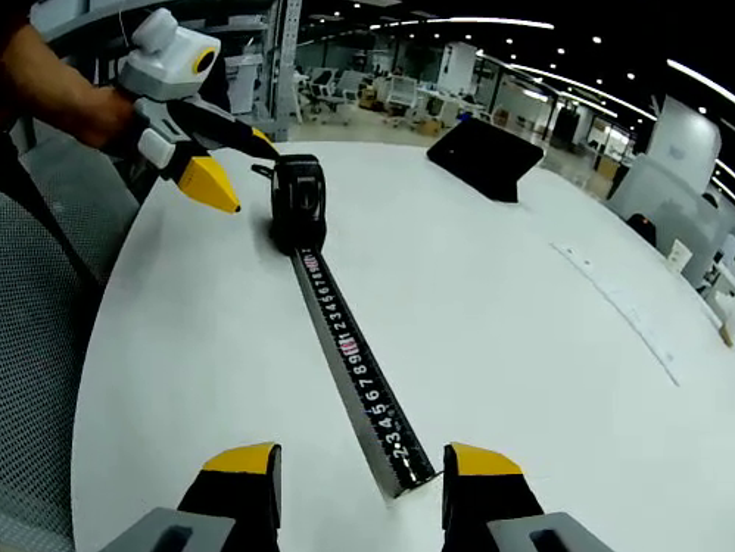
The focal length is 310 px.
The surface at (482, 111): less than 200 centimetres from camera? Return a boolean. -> false
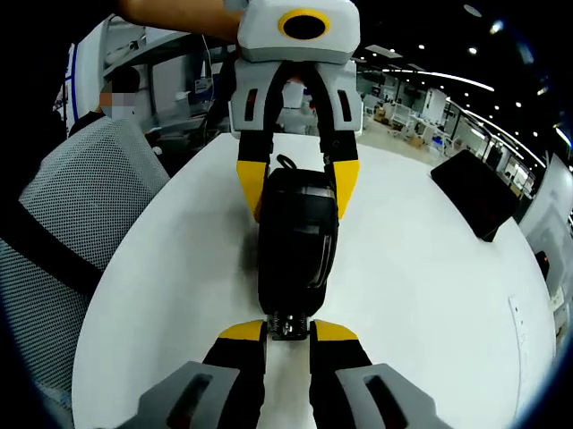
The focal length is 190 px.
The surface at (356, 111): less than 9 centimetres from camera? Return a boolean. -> false
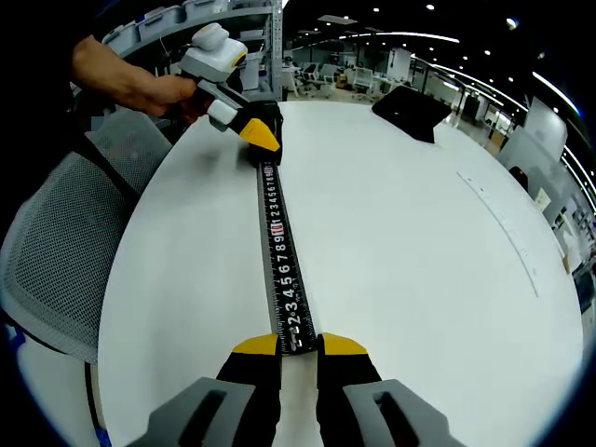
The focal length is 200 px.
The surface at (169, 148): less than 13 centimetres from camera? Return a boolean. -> false
